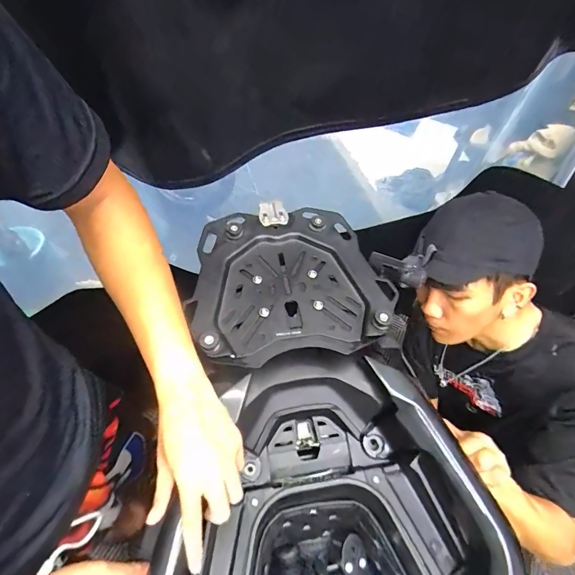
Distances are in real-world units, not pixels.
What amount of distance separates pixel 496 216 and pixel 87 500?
730 mm

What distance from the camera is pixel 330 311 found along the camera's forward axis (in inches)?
20.05

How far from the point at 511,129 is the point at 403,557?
162.5 cm

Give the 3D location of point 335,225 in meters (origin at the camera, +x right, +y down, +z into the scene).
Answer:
(0.077, -0.099, 0.586)

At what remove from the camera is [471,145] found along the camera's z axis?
1515 mm

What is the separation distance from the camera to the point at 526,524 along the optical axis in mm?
579

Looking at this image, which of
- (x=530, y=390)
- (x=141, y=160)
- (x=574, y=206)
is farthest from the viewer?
(x=574, y=206)

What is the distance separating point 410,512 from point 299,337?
10.44 inches

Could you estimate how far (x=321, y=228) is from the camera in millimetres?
580

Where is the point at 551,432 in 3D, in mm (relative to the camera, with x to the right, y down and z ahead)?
(485, 266, 669)

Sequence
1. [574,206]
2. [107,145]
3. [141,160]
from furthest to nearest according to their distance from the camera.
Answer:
[574,206] → [141,160] → [107,145]

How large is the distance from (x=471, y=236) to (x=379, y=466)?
39.4cm

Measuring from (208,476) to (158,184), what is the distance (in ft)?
1.482

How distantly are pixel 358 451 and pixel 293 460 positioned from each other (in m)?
0.092

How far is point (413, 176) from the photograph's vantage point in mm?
2041

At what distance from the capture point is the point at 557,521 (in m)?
0.582

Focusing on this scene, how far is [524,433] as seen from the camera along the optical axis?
2.327ft

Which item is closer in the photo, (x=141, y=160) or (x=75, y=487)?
(x=75, y=487)

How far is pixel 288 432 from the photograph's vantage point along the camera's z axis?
51.1 cm

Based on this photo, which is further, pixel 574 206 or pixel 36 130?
pixel 574 206

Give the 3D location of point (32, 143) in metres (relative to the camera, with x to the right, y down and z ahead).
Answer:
(-0.196, -0.111, 0.280)

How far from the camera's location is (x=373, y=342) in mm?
485
